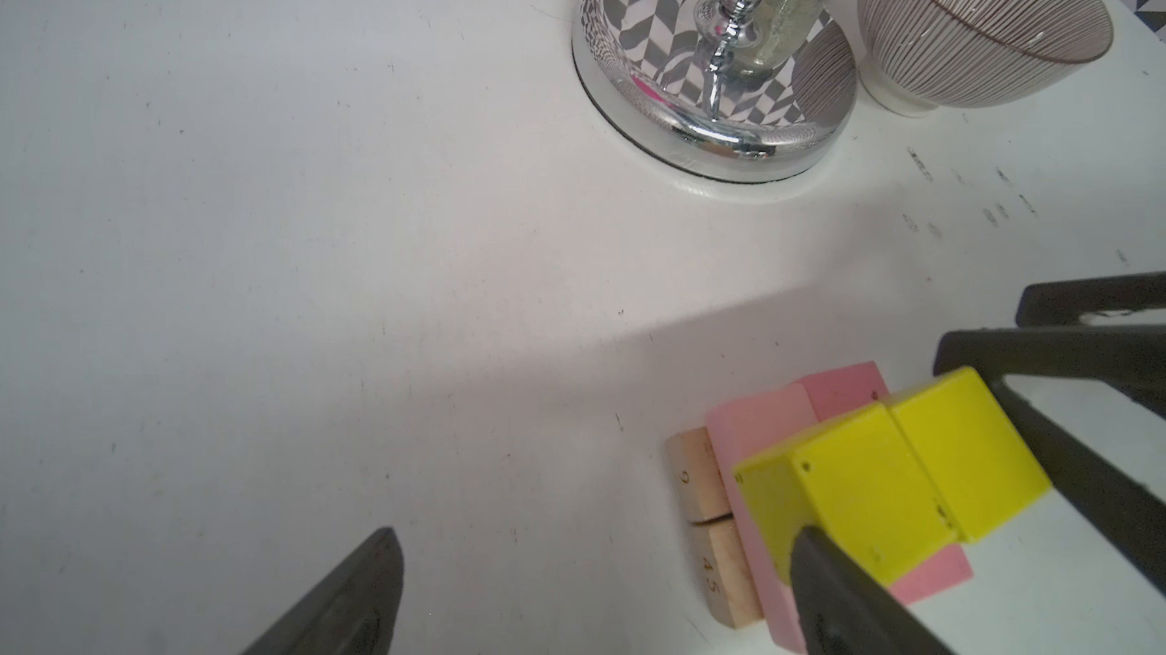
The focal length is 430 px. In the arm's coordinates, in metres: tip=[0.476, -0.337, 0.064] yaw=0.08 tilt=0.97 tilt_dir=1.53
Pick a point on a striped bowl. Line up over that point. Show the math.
Striped bowl: pixel (1024, 13)
Spot straight below the gripper: (561, 556)
Error right in the image ~ 0.245 m
Error up in the image ~ 0.247 m
Image right, in the arm's axes = (cos(yaw), sin(yaw)) = (cos(0.08), sin(0.08)) = (0.997, 0.080)
Image up, in the arm's axes = (-sin(yaw), cos(yaw)) = (-0.080, 0.997)
Move = error right * image right + error up * image up = 0.245 * (0.997, 0.080) + 0.247 * (-0.080, 0.997) = (0.225, 0.266) m
New position = tip + move = (0.476, -0.337) + (0.225, 0.266) = (0.701, -0.071) m
Length of the move = sqrt(0.225**2 + 0.266**2) = 0.348 m
Lined up before moving (within 0.02 m)? 0.348 >= 0.02, so no
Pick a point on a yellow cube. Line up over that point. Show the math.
Yellow cube: pixel (981, 466)
Spot straight below the gripper: (561, 556)
Error right in the image ~ 0.092 m
Error up in the image ~ 0.018 m
Image right, in the arm's axes = (cos(yaw), sin(yaw)) = (cos(0.08), sin(0.08)) = (0.997, 0.080)
Image up, in the arm's axes = (-sin(yaw), cos(yaw)) = (-0.080, 0.997)
Move = error right * image right + error up * image up = 0.092 * (0.997, 0.080) + 0.018 * (-0.080, 0.997) = (0.090, 0.025) m
New position = tip + move = (0.476, -0.337) + (0.090, 0.025) = (0.566, -0.312) m
Length of the move = sqrt(0.090**2 + 0.025**2) = 0.093 m
Lined up before moving (within 0.02 m)? 0.093 >= 0.02, so no
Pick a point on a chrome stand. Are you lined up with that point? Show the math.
Chrome stand: pixel (729, 122)
Spot straight below the gripper: (561, 556)
Error right in the image ~ 0.074 m
Error up in the image ~ 0.167 m
Image right, in the arm's axes = (cos(yaw), sin(yaw)) = (cos(0.08), sin(0.08)) = (0.997, 0.080)
Image up, in the arm's axes = (-sin(yaw), cos(yaw)) = (-0.080, 0.997)
Move = error right * image right + error up * image up = 0.074 * (0.997, 0.080) + 0.167 * (-0.080, 0.997) = (0.060, 0.172) m
New position = tip + move = (0.476, -0.337) + (0.060, 0.172) = (0.536, -0.165) m
Length of the move = sqrt(0.060**2 + 0.172**2) = 0.182 m
Lined up (within 0.02 m)? 0.182 >= 0.02, so no
